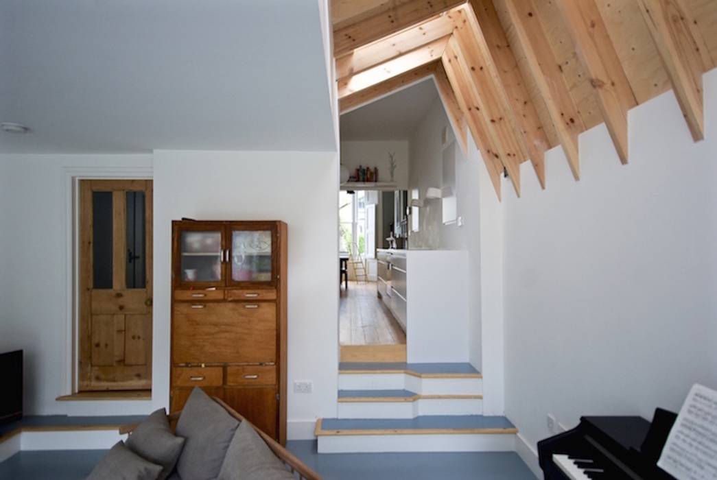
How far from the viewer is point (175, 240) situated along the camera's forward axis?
2971mm

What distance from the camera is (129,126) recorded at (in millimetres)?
2752

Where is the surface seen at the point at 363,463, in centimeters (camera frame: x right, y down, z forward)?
(4, 181, 304)

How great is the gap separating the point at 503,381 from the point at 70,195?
4.44 metres

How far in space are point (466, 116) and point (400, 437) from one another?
9.40ft

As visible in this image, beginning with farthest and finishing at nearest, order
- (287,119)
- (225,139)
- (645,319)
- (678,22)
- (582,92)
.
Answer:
(225,139), (287,119), (582,92), (645,319), (678,22)

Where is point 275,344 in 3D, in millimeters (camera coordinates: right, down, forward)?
(-672, 847, 3055)

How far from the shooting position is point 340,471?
293 centimetres

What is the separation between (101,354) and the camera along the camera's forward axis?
3.68 m

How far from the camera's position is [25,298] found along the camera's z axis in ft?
11.6

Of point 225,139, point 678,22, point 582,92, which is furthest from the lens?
point 225,139

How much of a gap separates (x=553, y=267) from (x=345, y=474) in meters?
2.18

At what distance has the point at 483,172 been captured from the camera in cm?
360

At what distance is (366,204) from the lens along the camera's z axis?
11398mm

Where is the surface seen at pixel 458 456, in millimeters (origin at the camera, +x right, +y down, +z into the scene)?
(837, 1810, 3154)

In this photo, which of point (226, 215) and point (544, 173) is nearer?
point (544, 173)

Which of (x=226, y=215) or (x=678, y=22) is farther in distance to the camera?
(x=226, y=215)

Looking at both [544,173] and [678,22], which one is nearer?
[678,22]

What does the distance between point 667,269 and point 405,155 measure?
19.5 feet

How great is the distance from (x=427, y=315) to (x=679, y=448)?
8.82 feet

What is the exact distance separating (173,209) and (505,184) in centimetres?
302

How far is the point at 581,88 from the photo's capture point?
7.05 ft

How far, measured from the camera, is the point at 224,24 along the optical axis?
1438 millimetres
